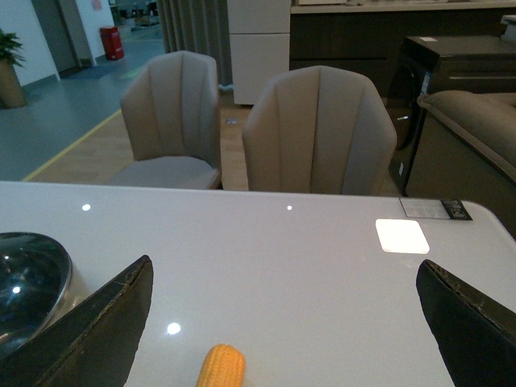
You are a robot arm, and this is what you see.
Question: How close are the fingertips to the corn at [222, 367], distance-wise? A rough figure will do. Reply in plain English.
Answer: My estimate: 0.34 m.

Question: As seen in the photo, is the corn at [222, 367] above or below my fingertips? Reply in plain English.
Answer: In the photo, the corn at [222, 367] is below the fingertips.

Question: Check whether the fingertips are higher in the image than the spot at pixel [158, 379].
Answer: Yes.

